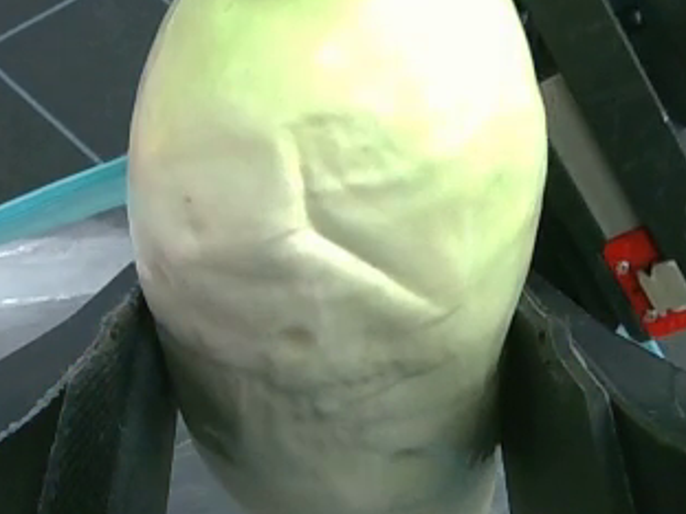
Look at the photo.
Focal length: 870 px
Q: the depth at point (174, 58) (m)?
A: 0.098 m.
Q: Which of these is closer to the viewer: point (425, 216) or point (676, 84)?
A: Point (425, 216).
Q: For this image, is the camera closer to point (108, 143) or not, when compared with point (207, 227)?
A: No.
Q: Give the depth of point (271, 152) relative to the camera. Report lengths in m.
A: 0.092 m.
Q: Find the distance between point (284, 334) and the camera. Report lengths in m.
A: 0.103 m.
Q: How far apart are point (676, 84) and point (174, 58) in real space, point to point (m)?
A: 0.078 m.
